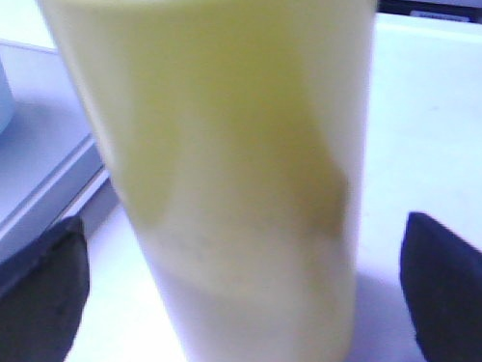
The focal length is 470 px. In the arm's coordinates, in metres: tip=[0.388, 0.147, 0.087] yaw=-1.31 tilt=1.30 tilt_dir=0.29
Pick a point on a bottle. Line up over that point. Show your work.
Bottle: at (211, 20)
Going straight down, the gripper lands at: (265, 306)
Gap right in the image ≈ 0.000 m
Gap up in the image ≈ -0.010 m (as if seen from straight overhead; perspective puts the point's pixel above the landing spot)
Image right, in the arm's axes = (cos(yaw), sin(yaw)) = (cos(-1.31), sin(-1.31)) = (0.258, -0.966)
Image up, in the arm's axes = (-sin(yaw), cos(yaw)) = (0.966, 0.258)
Move = gap right × image right + gap up × image up = 0.000 × (0.258, -0.966) + (-0.010) × (0.966, 0.258) = (-0.010, -0.003) m
Goal = tip + move = (0.388, 0.147) + (-0.010, -0.003) = (0.378, 0.144) m
Distance to move = √((-0.010)² + (-0.003)²) = 0.010 m
Lined up already (within 0.02 m)? 0.010 < 0.02, so yes
